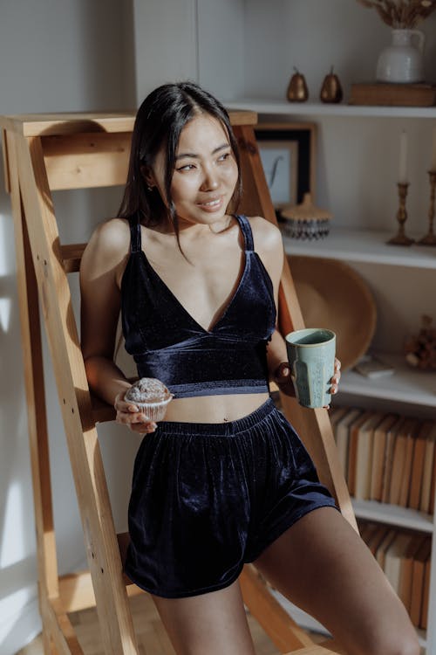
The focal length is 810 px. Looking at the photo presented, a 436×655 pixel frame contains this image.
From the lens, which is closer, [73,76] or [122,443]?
[73,76]

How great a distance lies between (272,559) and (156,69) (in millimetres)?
1289

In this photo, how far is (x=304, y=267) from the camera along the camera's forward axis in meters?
2.39

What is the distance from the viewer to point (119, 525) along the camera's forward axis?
260cm

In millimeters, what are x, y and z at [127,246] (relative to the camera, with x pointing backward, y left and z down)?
(-1516, 168, -150)

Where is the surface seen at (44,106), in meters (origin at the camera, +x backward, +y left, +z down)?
(-2.00, 0.43, -0.54)

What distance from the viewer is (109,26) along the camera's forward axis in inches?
84.7

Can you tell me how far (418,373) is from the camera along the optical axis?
2.24 meters

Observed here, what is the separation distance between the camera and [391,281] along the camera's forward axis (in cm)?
236

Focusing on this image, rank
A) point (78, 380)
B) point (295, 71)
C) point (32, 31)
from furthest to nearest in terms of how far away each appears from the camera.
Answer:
point (295, 71) → point (32, 31) → point (78, 380)

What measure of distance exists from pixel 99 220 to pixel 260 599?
109 cm

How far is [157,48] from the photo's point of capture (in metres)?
2.10

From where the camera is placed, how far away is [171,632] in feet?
4.55

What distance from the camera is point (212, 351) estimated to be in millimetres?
1537

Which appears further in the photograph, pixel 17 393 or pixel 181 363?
pixel 17 393

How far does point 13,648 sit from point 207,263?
1.37 meters

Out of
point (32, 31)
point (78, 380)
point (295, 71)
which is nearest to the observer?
point (78, 380)

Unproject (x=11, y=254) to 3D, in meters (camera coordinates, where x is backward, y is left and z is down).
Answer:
(-2.01, 0.51, -0.18)

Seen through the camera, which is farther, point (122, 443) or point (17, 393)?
point (122, 443)

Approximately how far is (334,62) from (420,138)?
0.32 m

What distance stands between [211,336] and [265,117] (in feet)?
3.56

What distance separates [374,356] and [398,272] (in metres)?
0.25

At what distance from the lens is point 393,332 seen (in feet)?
7.84
